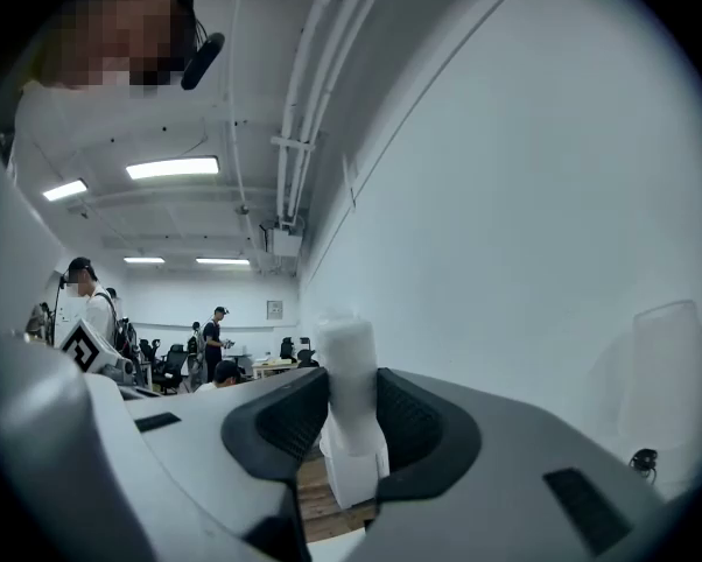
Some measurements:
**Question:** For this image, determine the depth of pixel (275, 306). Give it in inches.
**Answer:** ~203.5 in

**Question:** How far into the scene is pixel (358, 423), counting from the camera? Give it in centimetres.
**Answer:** ~9.5 cm

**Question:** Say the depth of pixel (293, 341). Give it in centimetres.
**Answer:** ~511.7 cm

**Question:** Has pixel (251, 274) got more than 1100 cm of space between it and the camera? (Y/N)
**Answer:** N

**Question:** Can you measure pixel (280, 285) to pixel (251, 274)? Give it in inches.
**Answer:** ~37.9 in

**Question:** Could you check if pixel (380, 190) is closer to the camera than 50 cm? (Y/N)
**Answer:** N

